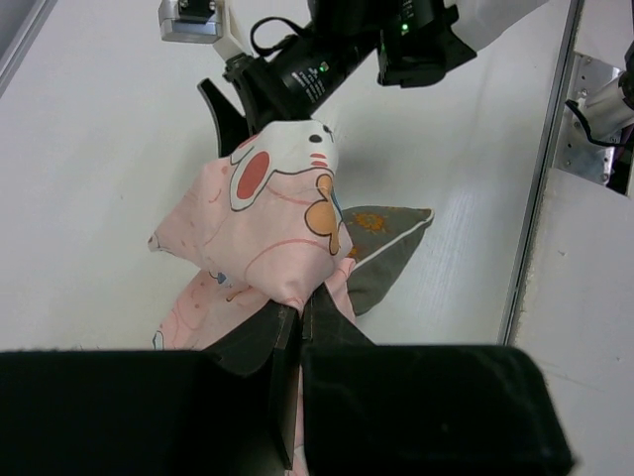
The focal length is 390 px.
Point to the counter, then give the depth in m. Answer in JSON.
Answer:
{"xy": [90, 159], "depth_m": 0.493}

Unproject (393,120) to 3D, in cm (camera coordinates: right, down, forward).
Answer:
(13.5, -16.3, 53.4)

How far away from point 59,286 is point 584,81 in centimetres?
78.2

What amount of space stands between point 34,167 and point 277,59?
356mm

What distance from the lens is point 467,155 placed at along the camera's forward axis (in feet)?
1.749

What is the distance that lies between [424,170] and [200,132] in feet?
0.984

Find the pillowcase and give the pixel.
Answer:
[270,223]

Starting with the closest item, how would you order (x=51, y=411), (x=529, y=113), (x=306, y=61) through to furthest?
(x=51, y=411) → (x=306, y=61) → (x=529, y=113)

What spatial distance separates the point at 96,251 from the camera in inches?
18.58

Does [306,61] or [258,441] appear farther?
[306,61]

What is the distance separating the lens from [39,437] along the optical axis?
0.032 m

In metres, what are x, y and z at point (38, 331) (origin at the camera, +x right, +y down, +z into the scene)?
(-0.290, 0.106, 0.450)

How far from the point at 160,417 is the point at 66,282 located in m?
0.501

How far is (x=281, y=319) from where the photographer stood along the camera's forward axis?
10.1 cm

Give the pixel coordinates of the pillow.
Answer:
(384, 249)

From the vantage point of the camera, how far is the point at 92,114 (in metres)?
0.505

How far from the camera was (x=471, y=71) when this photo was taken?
0.562 meters

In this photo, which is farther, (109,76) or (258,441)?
(109,76)

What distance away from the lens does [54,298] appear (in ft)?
1.504

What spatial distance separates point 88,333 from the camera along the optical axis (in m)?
0.453
